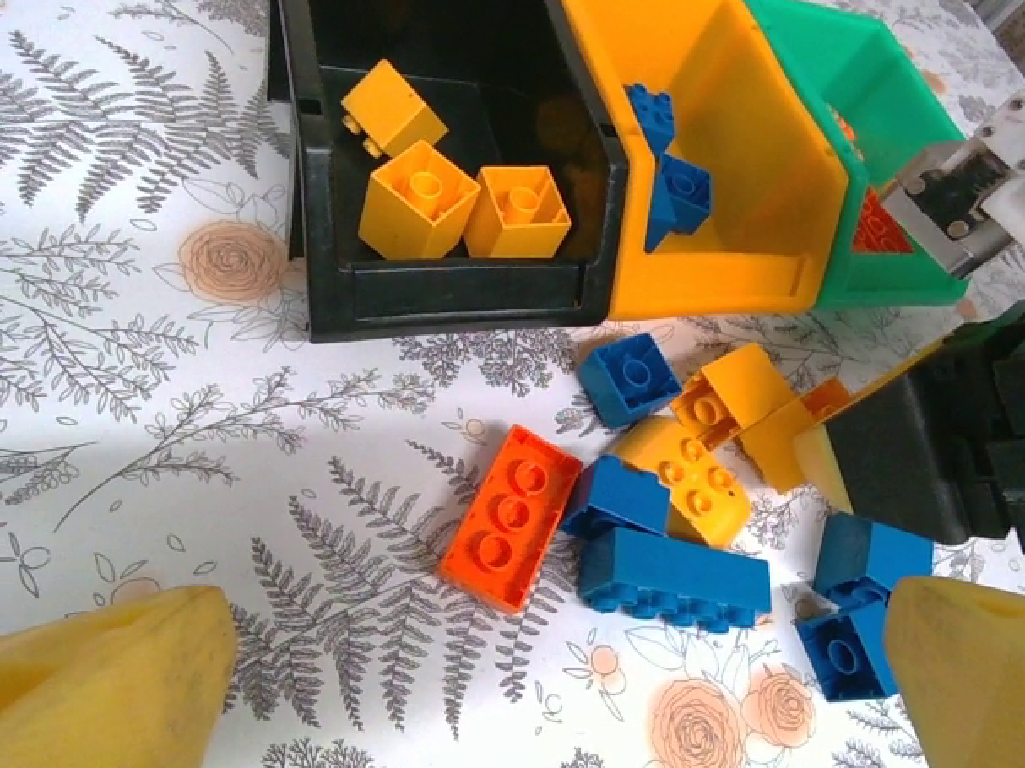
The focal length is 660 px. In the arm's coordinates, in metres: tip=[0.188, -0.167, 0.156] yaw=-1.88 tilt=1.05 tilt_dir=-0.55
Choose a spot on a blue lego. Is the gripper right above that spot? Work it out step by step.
Blue lego: at (647, 576)
Going straight down, the gripper lands at: (387, 699)
Offset right in the picture ~ 0.080 m
Offset up in the picture ~ 0.037 m
Picture right, in the arm's axes = (cos(yaw), sin(yaw)) = (cos(-1.88), sin(-1.88)) = (-0.304, -0.953)
Picture up, in the arm's axes = (-sin(yaw), cos(yaw)) = (0.953, -0.304)
Move = offset right * picture right + offset up * picture up = 0.080 * (-0.304, -0.953) + 0.037 * (0.953, -0.304) = (0.011, -0.087) m
New position = tip + move = (0.188, -0.167) + (0.011, -0.087) = (0.199, -0.254) m
Distance to move = sqrt(0.011**2 + (-0.087)**2) = 0.088 m
Lined up (within 0.02 m)? 0.088 >= 0.02, so no
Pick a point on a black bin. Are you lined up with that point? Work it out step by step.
Black bin: at (478, 36)
Going straight down, the gripper lands at: (387, 699)
Offset right in the picture ~ 0.005 m
Offset up in the picture ~ 0.303 m
Picture right, in the arm's axes = (cos(yaw), sin(yaw)) = (cos(-1.88), sin(-1.88)) = (-0.304, -0.953)
Picture up, in the arm's axes = (-sin(yaw), cos(yaw)) = (0.953, -0.304)
Move = offset right * picture right + offset up * picture up = 0.005 * (-0.304, -0.953) + 0.303 * (0.953, -0.304) = (0.287, -0.097) m
New position = tip + move = (0.188, -0.167) + (0.287, -0.097) = (0.475, -0.264) m
Distance to move = sqrt(0.287**2 + (-0.097)**2) = 0.303 m
Lined up (within 0.02 m)? 0.303 >= 0.02, so no
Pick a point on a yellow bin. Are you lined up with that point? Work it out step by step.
Yellow bin: at (681, 36)
Going straight down, the gripper lands at: (387, 699)
Offset right in the picture ~ 0.115 m
Offset up in the picture ~ 0.331 m
Picture right, in the arm's axes = (cos(yaw), sin(yaw)) = (cos(-1.88), sin(-1.88)) = (-0.304, -0.953)
Picture up, in the arm's axes = (-sin(yaw), cos(yaw)) = (0.953, -0.304)
Move = offset right * picture right + offset up * picture up = 0.115 * (-0.304, -0.953) + 0.331 * (0.953, -0.304) = (0.280, -0.210) m
New position = tip + move = (0.188, -0.167) + (0.280, -0.210) = (0.468, -0.377) m
Distance to move = sqrt(0.280**2 + (-0.210)**2) = 0.350 m
Lined up (within 0.02 m)? 0.350 >= 0.02, so no
